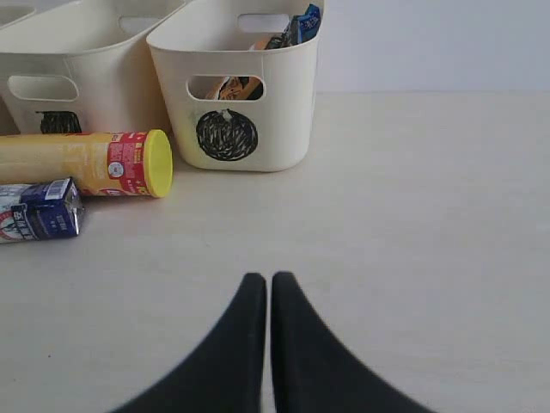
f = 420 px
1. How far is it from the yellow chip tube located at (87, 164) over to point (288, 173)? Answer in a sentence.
A string stretched from the yellow chip tube located at (87, 164) to point (288, 173) would measure 21.1 centimeters.
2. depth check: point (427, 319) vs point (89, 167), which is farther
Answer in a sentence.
Ranking point (427, 319) and point (89, 167) by depth, the farther comes out as point (89, 167).
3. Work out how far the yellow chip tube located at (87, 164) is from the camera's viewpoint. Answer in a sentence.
From where the picture was taken, the yellow chip tube located at (87, 164) is about 42.1 centimeters away.
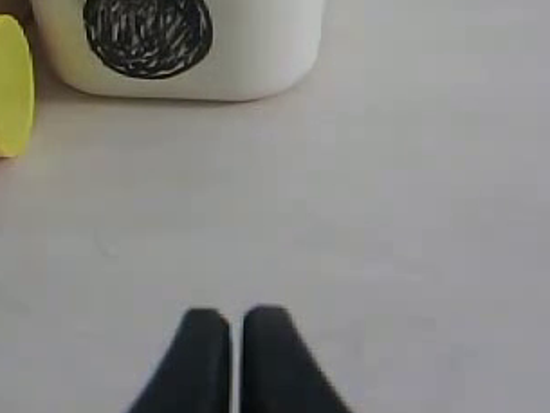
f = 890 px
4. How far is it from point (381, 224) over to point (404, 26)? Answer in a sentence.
A string stretched from point (381, 224) to point (404, 26) would measure 18.7 centimeters.
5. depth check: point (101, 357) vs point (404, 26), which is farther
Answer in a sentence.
Ranking point (101, 357) and point (404, 26) by depth, the farther comes out as point (404, 26).
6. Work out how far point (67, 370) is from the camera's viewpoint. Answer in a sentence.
From where the picture was taken, point (67, 370) is about 34.6 centimeters away.
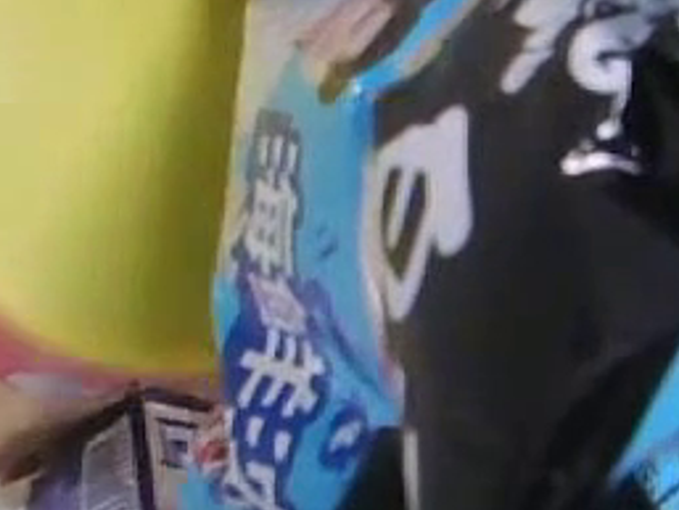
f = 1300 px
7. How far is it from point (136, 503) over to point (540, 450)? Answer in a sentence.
A string stretched from point (136, 503) to point (540, 450) would measure 21.4 centimeters.
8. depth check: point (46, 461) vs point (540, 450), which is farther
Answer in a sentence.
Ranking point (46, 461) and point (540, 450) by depth, the farther comes out as point (46, 461).
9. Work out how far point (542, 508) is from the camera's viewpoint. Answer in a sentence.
From where the picture was taken, point (542, 508) is about 8.5 centimeters away.
